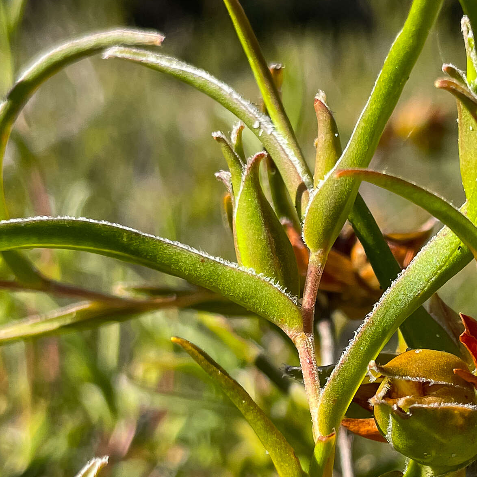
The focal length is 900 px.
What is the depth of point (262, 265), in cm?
8.1
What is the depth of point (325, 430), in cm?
7.5
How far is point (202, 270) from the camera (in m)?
0.076
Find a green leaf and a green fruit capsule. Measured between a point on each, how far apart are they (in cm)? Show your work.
Green leaf: pixel (375, 108), depth ≈ 7.1 cm
Green fruit capsule: pixel (262, 232), depth ≈ 8.0 cm
Gap in the image plane ≈ 1.3 cm
Depth gap = 8.0 - 7.1 = 0.9 cm
Distance = √(gap in the image plane² + depth gap²) = √(1.3² + 0.9²) = 1.6 cm
